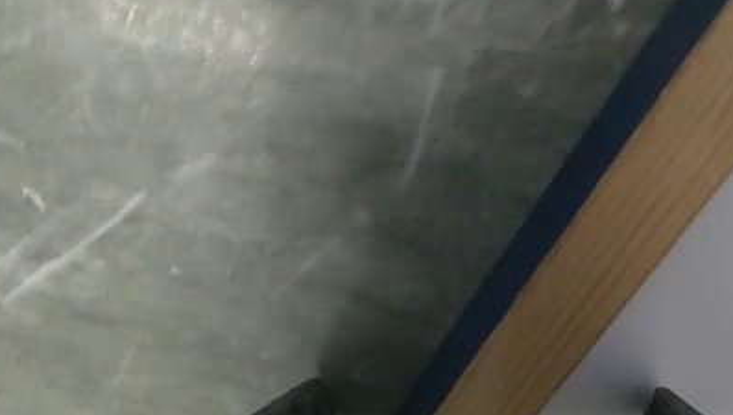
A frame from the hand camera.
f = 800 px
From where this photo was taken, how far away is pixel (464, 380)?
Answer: 13.0 centimeters
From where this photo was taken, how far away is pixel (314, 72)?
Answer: 12.5 centimeters
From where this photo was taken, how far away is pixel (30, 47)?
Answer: 13.0 centimeters
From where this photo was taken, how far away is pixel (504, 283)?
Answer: 12.9 centimeters
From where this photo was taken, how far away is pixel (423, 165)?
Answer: 12.9 centimeters
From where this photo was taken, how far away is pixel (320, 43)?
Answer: 12.3 centimeters
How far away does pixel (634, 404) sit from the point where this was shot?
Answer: 14.5 centimeters
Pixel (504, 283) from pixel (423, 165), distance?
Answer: 2.3 centimeters
